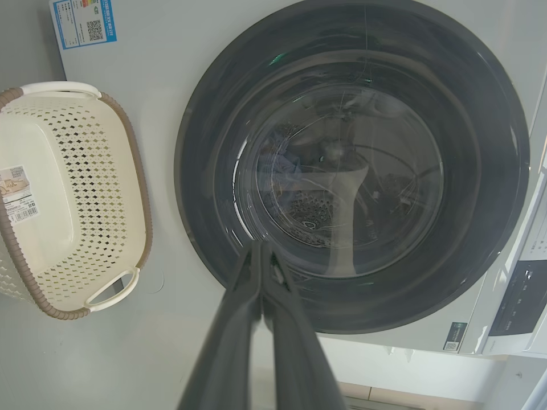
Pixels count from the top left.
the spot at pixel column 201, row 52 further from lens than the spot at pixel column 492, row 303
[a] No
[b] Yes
a

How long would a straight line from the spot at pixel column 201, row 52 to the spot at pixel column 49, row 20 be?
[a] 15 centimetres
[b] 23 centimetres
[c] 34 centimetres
b

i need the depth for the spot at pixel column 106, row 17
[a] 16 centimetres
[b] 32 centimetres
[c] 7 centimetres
b

